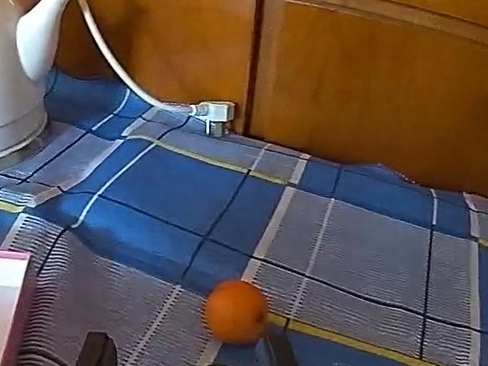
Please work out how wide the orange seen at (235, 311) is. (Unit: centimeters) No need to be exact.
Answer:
4 centimeters.
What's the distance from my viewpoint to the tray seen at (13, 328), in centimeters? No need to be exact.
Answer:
28 centimeters.
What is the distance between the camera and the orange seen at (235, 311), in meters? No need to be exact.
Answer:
0.31 meters.
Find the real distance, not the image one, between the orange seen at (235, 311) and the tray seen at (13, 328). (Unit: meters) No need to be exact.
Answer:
0.13 meters.
